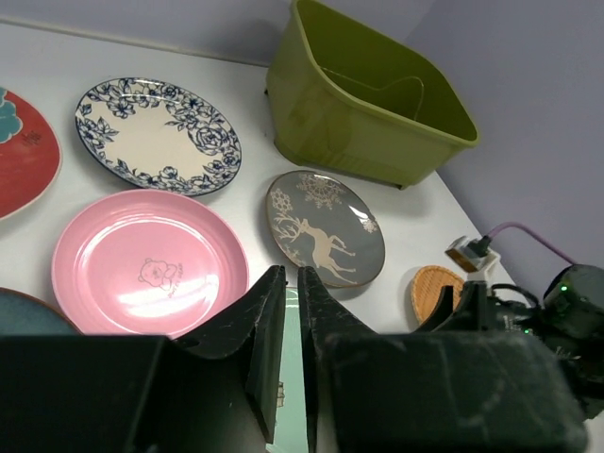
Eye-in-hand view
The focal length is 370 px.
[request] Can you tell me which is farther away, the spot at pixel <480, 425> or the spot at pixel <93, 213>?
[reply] The spot at pixel <93, 213>
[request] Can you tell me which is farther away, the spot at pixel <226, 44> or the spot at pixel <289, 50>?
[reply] The spot at pixel <226, 44>
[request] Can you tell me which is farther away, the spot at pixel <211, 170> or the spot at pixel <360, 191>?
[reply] The spot at pixel <360, 191>
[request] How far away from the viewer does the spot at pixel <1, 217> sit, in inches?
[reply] About 13.4 inches
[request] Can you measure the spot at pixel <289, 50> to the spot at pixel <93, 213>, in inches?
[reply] About 15.0 inches
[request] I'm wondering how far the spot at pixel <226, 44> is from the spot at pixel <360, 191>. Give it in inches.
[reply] About 14.9 inches
